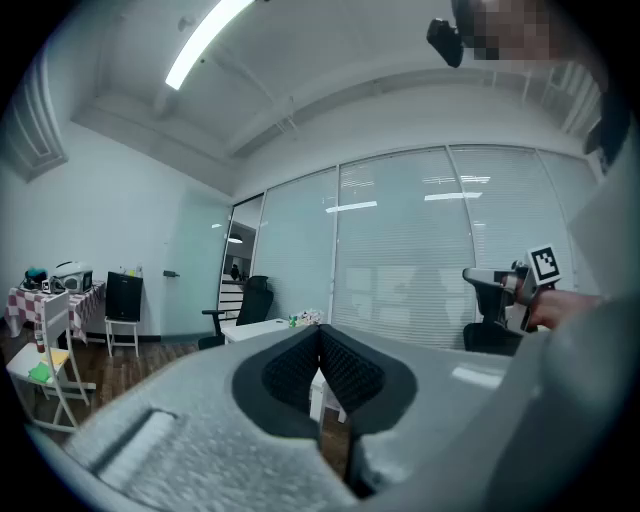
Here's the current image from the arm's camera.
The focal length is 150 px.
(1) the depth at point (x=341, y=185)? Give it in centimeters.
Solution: 144.3
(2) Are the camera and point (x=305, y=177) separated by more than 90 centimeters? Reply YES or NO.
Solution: YES.
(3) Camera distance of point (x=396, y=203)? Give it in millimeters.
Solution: 1145
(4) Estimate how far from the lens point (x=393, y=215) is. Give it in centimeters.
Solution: 114.1
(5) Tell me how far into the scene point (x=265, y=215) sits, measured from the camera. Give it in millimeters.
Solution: 1932
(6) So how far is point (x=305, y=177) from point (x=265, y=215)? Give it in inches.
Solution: 28.5
